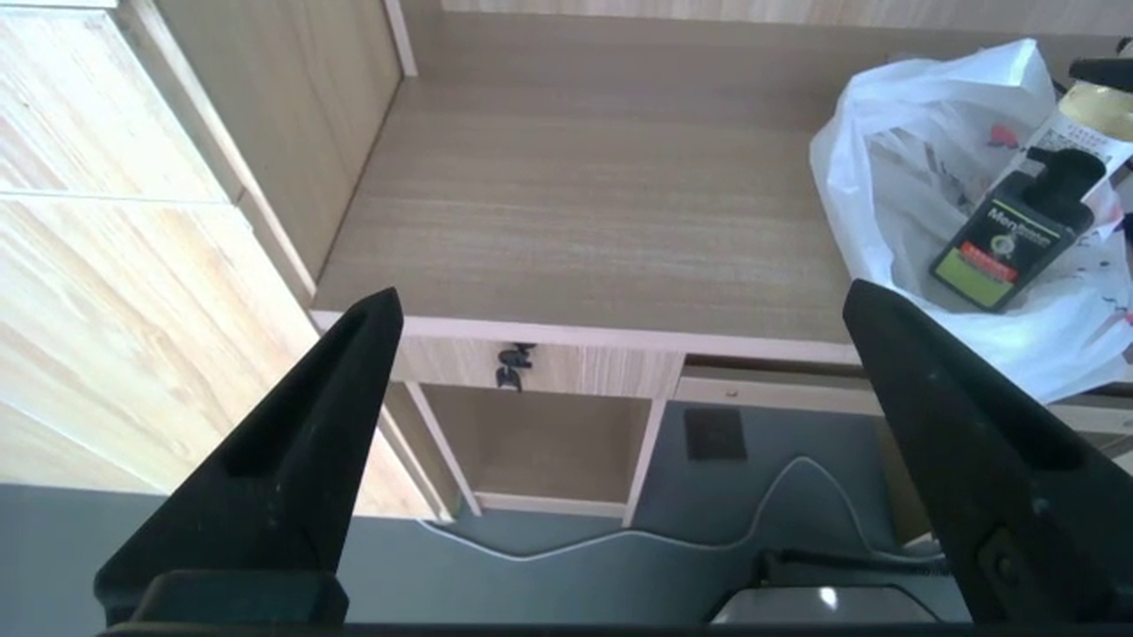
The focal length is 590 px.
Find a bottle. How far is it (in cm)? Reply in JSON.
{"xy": [1032, 214], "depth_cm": 41.5}
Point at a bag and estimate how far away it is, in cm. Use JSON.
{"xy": [914, 147], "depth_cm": 57.7}
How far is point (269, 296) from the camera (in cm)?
48.0
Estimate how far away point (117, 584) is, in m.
0.068
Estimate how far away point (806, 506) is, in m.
1.089
